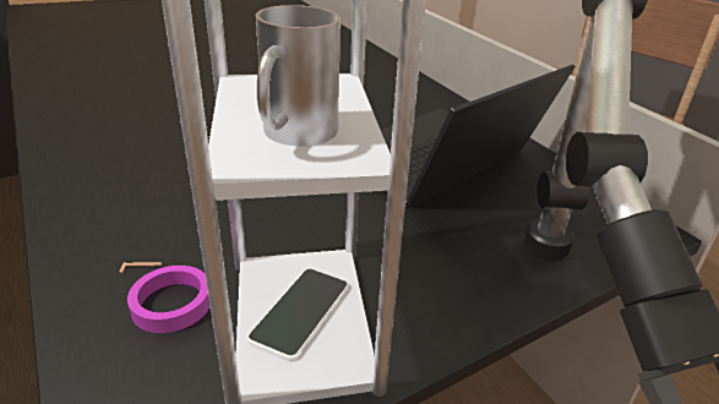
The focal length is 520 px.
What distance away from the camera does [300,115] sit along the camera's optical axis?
467 millimetres

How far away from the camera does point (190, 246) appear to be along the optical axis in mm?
818

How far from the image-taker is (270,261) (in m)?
0.771

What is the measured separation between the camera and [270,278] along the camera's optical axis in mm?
742

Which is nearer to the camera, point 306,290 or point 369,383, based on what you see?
point 369,383

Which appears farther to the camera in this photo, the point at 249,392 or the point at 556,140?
the point at 556,140

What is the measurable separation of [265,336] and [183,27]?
0.406m

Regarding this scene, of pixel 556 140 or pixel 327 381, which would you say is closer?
pixel 327 381

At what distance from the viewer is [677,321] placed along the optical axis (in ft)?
1.437

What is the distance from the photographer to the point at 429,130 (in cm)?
114.8

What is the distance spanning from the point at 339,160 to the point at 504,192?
58.4 centimetres

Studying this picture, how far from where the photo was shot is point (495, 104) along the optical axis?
832 mm

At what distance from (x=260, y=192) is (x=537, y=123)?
2.512ft

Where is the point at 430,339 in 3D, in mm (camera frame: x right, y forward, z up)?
(92, 679, -177)

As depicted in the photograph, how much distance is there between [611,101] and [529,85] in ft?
1.155

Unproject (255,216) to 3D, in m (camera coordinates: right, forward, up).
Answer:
(-0.171, 0.886, -0.022)

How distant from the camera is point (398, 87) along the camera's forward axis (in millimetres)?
399
